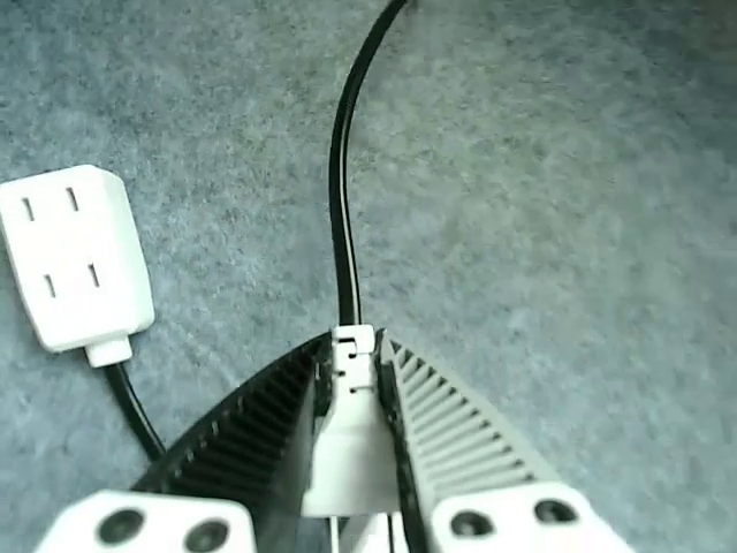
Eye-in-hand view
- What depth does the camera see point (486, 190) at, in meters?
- Estimated at 0.173 meters.
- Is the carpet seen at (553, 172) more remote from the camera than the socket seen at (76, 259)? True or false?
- True.
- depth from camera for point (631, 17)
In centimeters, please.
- It's about 18.1 centimeters away.
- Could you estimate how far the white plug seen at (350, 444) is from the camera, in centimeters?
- That's 11.7 centimeters.
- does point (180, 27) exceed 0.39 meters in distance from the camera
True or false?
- False.
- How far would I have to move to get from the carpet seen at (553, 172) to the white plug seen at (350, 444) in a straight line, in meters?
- I get 0.114 meters.
